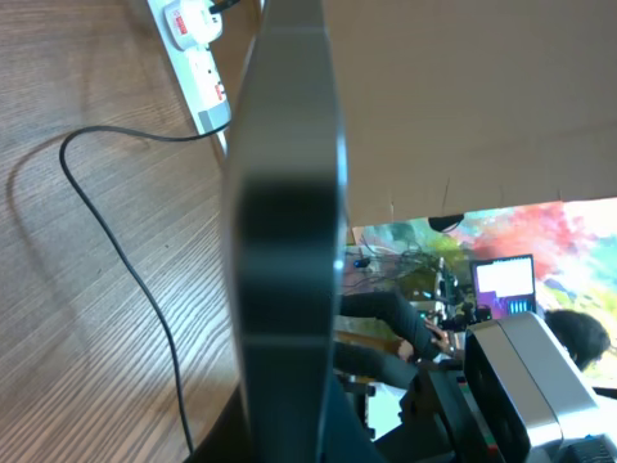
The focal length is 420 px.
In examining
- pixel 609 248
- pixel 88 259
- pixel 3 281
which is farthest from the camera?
pixel 609 248

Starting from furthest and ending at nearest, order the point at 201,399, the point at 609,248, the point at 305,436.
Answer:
1. the point at 609,248
2. the point at 201,399
3. the point at 305,436

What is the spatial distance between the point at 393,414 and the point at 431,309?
1.688m

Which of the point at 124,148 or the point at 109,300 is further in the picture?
the point at 124,148

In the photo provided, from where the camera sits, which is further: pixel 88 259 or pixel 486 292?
pixel 486 292

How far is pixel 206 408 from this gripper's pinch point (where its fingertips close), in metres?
0.439

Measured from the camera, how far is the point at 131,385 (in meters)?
0.389

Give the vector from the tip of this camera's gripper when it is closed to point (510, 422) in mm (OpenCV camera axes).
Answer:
(71, 29, 43)

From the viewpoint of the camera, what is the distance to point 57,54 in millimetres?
349

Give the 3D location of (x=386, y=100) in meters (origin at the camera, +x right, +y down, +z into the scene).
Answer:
(0.149, -0.251, 0.808)

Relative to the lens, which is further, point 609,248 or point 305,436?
point 609,248

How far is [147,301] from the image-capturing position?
1.361 feet

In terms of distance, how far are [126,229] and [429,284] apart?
79.78 inches

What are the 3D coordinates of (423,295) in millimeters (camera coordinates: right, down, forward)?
(603, 335, 2216)

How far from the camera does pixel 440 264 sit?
2357 mm

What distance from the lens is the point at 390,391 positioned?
49.8 cm

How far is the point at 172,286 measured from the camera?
451mm

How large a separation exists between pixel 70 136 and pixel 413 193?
694mm

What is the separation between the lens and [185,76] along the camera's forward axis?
484 mm

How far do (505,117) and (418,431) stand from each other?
71.1 cm

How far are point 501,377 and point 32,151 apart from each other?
356 millimetres

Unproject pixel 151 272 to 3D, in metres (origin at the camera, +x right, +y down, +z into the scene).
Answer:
(-0.163, 0.042, 0.424)

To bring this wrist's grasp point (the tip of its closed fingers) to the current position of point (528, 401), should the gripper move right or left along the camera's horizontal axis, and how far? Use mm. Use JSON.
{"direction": "right", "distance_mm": 72}

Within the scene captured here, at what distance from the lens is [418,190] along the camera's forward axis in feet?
2.925

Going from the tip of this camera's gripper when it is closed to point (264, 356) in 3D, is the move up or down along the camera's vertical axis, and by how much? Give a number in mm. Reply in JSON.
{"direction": "up", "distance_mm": 18}

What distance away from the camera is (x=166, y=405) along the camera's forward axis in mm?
426

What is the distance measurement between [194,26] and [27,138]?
0.705 ft
